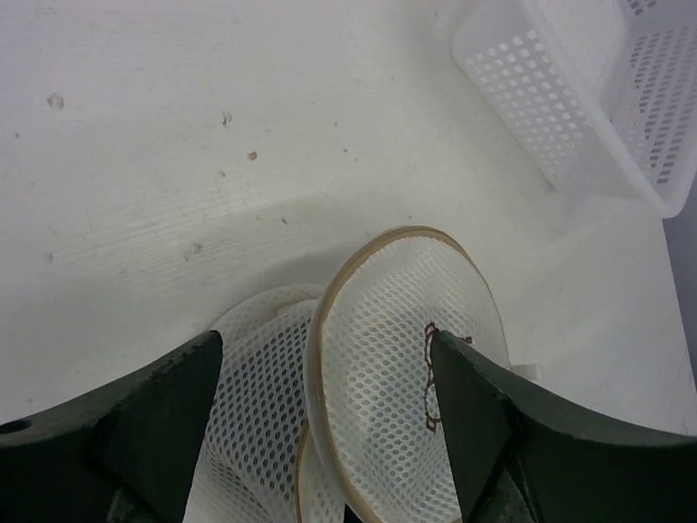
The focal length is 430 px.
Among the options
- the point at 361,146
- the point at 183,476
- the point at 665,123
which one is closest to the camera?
the point at 183,476

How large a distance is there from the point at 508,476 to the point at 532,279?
0.365 metres

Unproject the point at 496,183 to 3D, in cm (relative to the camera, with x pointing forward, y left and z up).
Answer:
(39.4, -13.1, 7.6)

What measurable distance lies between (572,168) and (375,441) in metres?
0.314

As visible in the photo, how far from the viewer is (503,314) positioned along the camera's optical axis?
1.287 feet

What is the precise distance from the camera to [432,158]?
13.96 inches

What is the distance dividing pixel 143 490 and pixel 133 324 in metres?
0.169

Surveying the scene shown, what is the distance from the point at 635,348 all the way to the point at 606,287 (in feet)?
0.324

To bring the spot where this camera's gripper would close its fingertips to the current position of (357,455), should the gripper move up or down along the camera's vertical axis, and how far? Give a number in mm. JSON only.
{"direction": "down", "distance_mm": 61}

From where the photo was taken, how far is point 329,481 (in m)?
0.188

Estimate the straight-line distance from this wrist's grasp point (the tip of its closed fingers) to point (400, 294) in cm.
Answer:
7.9

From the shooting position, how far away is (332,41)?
309mm

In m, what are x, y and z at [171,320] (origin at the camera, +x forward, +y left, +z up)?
(0.245, 0.107, -0.032)

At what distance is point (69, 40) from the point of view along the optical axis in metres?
0.224

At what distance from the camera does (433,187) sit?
0.354 m

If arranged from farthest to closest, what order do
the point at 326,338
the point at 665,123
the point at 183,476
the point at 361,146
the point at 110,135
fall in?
the point at 665,123 → the point at 361,146 → the point at 110,135 → the point at 326,338 → the point at 183,476

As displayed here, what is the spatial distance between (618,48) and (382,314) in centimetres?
51.1

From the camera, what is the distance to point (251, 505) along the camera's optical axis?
0.860ft

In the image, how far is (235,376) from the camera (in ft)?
0.740

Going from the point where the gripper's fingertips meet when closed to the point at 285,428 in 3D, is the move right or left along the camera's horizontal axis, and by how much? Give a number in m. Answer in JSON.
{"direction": "left", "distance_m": 0.023}

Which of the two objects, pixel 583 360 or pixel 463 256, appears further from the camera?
pixel 583 360

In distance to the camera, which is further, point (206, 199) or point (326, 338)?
point (206, 199)

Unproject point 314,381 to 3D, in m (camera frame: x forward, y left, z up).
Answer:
(0.184, 0.018, -0.051)

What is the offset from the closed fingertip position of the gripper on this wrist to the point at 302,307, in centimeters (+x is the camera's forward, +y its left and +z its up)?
(11.1, 2.4, -0.2)

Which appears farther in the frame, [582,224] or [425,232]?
[582,224]

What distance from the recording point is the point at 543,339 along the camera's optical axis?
42.2 cm

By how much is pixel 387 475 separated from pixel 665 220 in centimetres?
60.0
